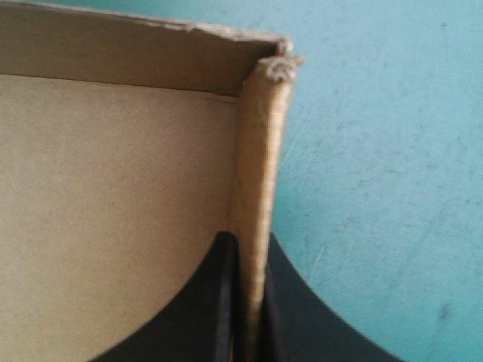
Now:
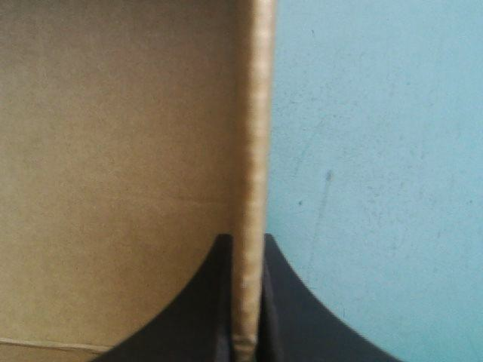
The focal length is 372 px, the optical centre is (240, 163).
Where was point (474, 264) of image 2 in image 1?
out of view
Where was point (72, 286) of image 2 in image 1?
out of view
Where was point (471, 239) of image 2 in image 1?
out of view
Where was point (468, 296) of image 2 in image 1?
out of view
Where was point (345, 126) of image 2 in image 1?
out of view
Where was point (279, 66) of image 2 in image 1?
[393, 71]
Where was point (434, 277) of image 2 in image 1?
out of view
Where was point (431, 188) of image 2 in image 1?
out of view
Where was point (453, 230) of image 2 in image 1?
out of view
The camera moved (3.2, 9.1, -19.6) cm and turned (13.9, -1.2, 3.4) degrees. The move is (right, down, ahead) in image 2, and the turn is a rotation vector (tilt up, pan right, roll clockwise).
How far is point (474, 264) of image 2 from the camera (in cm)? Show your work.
Same point in image 1: out of view, so can't triangulate
Depth ≈ 34.0 cm
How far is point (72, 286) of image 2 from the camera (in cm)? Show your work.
Same point in image 1: out of view, so can't triangulate
Depth ≈ 17.3 cm
